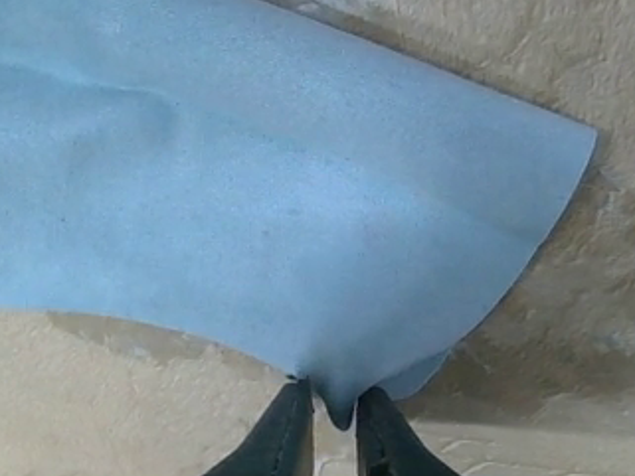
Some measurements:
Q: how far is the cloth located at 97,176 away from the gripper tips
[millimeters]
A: Around 61 mm.
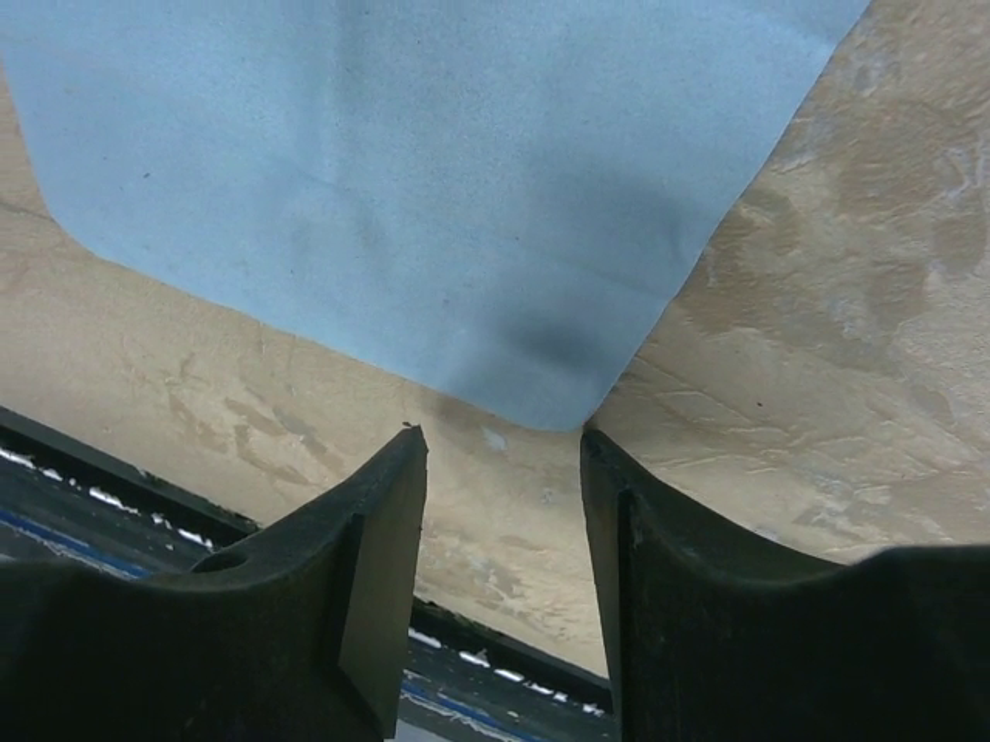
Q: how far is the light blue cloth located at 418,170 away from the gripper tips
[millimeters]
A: Around 68 mm.
